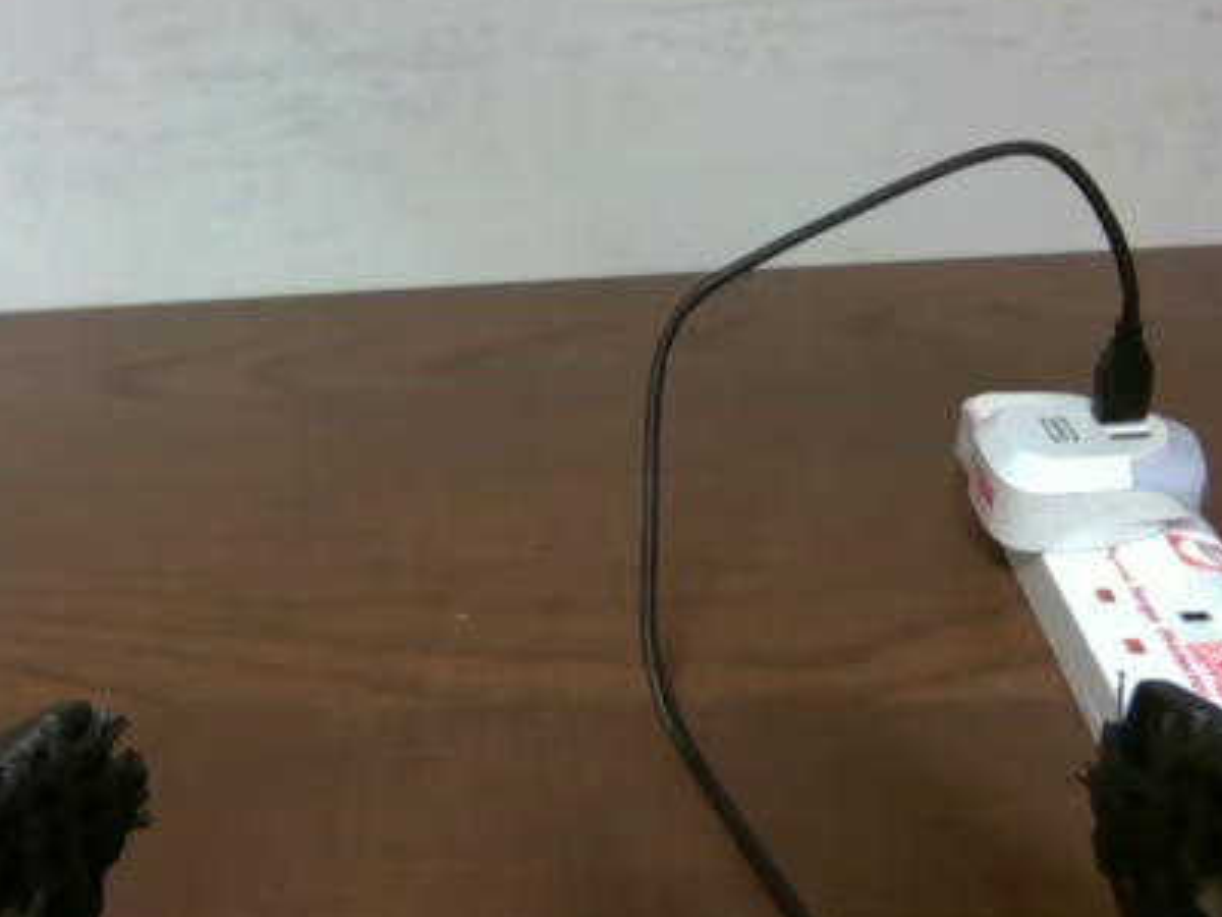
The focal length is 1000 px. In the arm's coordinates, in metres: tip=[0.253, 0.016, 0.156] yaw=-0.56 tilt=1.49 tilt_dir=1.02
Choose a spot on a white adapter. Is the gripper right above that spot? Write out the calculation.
White adapter: pixel (1156, 612)
Where the gripper would land: below the picture
Gap right in the picture ≈ 0.156 m
Gap up in the picture ≈ 0.170 m
Picture right, in the arm's axes = (cos(yaw), sin(yaw)) = (cos(-0.56), sin(-0.56)) = (0.847, -0.531)
Picture up, in the arm's axes = (-sin(yaw), cos(yaw)) = (0.531, 0.847)
Move = gap right * picture right + gap up * picture up = 0.156 * (0.847, -0.531) + 0.170 * (0.531, 0.847) = (0.222, 0.061) m
New position = tip + move = (0.253, 0.016) + (0.222, 0.061) = (0.475, 0.077) m
Distance to move = sqrt(0.222^2 + 0.061^2) = 0.230 m
Lined up (within 0.02 m)? 0.230 >= 0.02, so no
